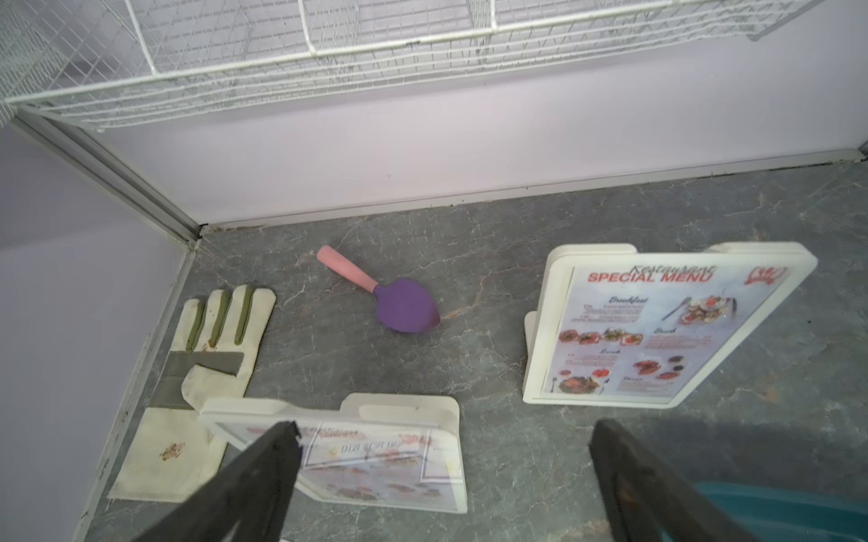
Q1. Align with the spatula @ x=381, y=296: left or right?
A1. left

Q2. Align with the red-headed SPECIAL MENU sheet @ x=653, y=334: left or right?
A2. right

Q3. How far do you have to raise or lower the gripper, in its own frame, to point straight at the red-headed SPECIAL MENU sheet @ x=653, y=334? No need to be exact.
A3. down 3 in

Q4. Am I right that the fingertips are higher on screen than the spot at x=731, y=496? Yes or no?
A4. yes

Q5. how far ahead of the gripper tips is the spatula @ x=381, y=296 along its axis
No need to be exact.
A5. around 13 in

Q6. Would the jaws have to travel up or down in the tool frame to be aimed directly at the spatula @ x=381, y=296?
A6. down

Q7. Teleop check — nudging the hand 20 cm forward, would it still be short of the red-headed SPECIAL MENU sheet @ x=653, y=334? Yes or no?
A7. no

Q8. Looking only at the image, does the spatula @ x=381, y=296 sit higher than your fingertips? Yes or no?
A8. yes

